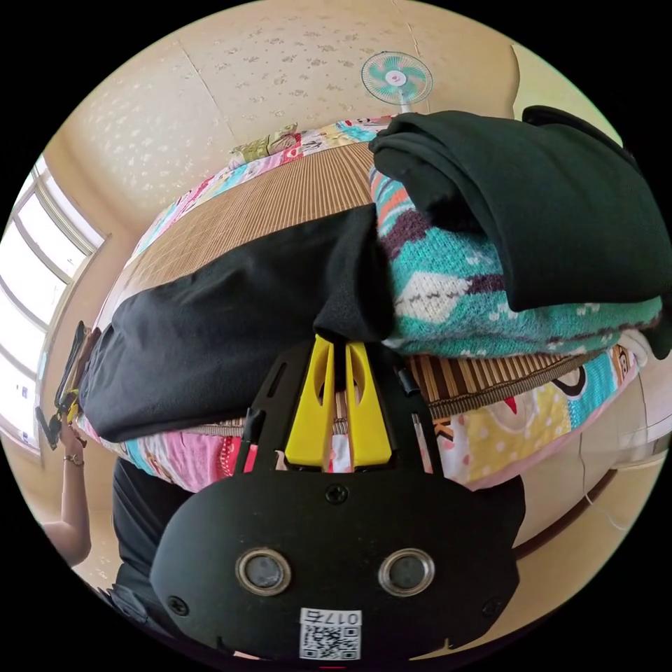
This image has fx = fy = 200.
**Question:** depth from camera for the teal knit sweater at [490, 294]
A rough figure will do. Spell it out.
**Answer:** eight centimetres

**Question:** How far off is the spot at [194, 465] from whoever took this picture? A rough figure will do. Spell it out.
**Answer:** fourteen centimetres

**Question:** Find the depth of the spot at [187, 233]. A rough figure will do. Spell it out.
**Answer:** forty-three centimetres

**Question:** In this image, which is closer: the spot at [500, 426] or the spot at [433, 185]?
**Answer:** the spot at [433, 185]

